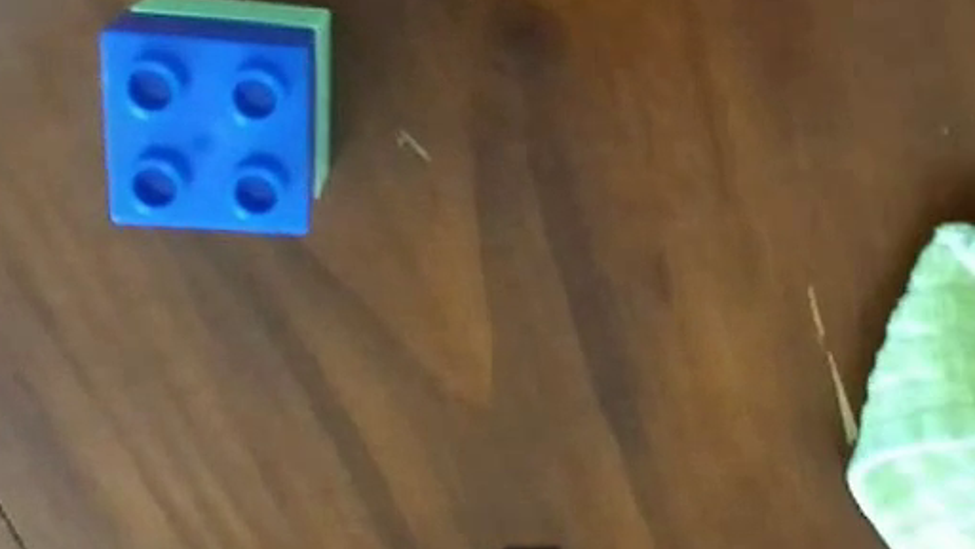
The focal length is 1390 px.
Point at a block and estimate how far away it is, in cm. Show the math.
Location: (219, 63)
Endpoints: (103, 107), (328, 120)
Size in the image = √((328 - 103)² + (120 - 107)²) = 225 px
Physical size ≈ 3.6 cm
Distance from the camera = focal length × physical size / size in the image = 1390 × 3.6 / 225 = 22.2 cm
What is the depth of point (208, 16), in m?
0.243
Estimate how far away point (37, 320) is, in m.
0.283
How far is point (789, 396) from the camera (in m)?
0.313
